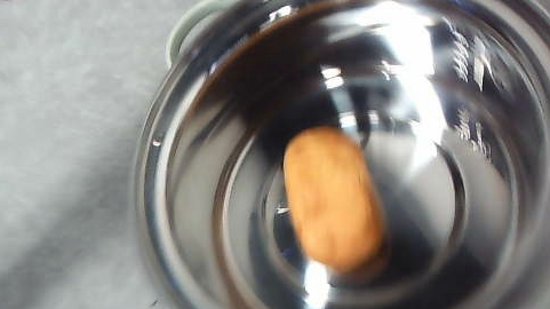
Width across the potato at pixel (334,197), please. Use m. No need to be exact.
Best guess: 0.05 metres.
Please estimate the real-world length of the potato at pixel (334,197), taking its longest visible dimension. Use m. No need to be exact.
I'd say 0.09 metres.
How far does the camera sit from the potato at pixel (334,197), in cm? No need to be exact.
Maybe 30 centimetres.
